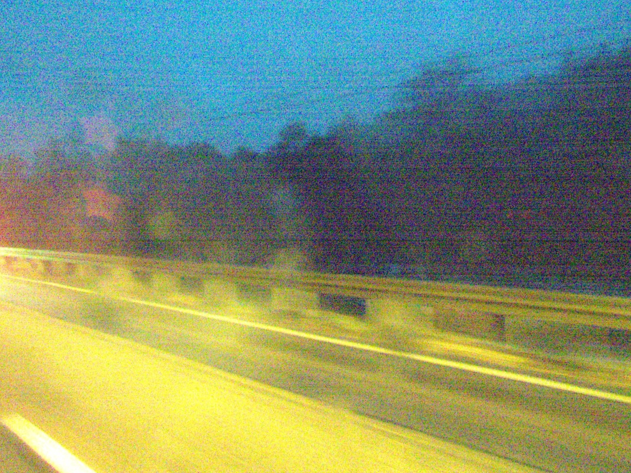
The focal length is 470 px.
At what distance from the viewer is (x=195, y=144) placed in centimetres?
6495

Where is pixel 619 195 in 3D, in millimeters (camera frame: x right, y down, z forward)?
(13230, -1746, 20306)

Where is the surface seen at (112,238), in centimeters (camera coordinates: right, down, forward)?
(-1905, 21, 4412)

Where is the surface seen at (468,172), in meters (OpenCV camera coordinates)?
(9.03, -3.69, 27.59)

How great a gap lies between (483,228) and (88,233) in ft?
130

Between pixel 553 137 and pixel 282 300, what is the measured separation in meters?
17.8

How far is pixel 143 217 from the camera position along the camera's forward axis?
42304mm

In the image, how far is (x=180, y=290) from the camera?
3347cm

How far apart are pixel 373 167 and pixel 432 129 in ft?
19.8

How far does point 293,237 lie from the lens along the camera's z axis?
56440 mm

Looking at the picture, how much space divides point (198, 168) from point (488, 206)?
142 ft

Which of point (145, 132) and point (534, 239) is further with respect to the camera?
point (145, 132)

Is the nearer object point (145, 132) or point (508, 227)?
point (508, 227)

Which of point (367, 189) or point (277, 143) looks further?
point (277, 143)

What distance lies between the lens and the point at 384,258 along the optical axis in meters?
33.4

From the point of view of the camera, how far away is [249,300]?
2876 centimetres

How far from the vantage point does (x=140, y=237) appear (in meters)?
49.8

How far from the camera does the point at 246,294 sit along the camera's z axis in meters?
29.1

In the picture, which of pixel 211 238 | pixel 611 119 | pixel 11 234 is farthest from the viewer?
pixel 11 234

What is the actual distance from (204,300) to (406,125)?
1784cm

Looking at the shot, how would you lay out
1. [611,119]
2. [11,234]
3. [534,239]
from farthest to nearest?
[11,234] > [534,239] > [611,119]

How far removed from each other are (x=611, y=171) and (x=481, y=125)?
829 centimetres

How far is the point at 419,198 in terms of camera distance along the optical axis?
30.1 meters
